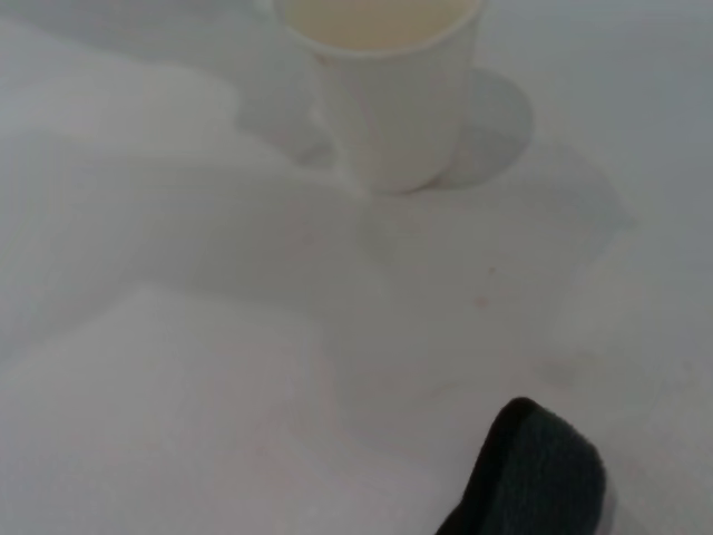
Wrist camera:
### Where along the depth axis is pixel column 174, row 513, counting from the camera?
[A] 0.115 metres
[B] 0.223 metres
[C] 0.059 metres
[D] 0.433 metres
B

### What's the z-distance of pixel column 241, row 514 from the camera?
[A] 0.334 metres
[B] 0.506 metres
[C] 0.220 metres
C

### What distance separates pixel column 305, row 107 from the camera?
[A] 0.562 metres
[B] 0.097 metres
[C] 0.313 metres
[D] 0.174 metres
C

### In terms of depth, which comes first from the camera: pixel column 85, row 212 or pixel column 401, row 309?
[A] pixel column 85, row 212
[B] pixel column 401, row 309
B

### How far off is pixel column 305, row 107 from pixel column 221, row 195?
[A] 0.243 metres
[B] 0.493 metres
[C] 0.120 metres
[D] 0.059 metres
D

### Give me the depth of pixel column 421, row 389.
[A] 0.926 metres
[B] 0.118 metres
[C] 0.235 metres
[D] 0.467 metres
C

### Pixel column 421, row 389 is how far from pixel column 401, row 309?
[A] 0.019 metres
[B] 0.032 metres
B

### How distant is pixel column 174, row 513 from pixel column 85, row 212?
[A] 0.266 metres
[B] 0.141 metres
B

